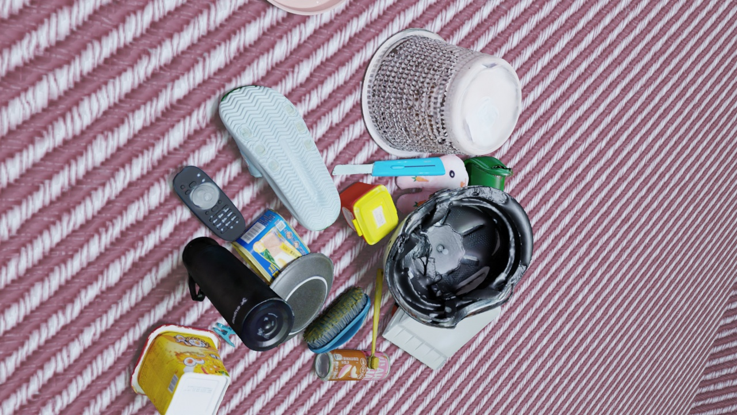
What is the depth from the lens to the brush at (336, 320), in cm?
96.6
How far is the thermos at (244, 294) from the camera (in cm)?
71.1
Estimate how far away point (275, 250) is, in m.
0.811
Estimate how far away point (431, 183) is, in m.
0.985
